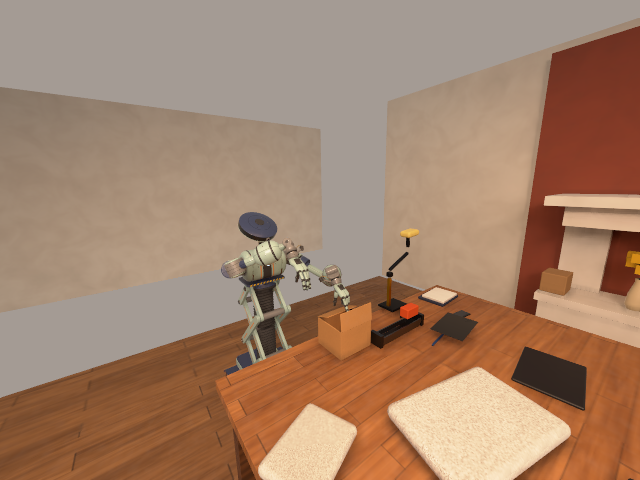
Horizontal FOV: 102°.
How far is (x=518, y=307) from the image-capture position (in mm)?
2963

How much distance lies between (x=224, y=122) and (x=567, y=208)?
506.5cm

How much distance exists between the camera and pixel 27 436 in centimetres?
176.1

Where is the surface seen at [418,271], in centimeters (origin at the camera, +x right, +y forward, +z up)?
(155.2, 409.3, -49.6)

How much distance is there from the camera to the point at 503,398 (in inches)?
40.08

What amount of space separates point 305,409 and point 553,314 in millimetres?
2532

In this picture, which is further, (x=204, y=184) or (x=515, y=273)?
(x=204, y=184)

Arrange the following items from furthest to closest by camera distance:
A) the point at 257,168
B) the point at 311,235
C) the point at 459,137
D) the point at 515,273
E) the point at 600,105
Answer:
the point at 311,235 → the point at 257,168 → the point at 459,137 → the point at 515,273 → the point at 600,105

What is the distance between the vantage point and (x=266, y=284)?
184.9 cm

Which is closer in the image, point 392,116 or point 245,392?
point 245,392

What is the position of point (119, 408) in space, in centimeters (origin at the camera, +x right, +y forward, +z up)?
(-152.1, 197.1, -127.9)

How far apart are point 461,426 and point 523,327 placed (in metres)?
1.054

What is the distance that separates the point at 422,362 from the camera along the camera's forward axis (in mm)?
1319

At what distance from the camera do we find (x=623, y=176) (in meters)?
2.205

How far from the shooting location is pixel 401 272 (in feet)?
14.313

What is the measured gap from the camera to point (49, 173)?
3616 millimetres

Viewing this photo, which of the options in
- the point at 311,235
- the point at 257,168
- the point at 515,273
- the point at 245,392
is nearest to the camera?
the point at 245,392

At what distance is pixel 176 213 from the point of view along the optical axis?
4613mm

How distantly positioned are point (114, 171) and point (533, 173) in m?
5.615

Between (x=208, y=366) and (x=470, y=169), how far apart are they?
368.6 cm

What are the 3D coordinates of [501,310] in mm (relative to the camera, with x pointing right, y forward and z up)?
(1280, 1831, -497)

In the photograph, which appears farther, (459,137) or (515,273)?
(459,137)

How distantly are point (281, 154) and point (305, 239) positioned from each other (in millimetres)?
2030
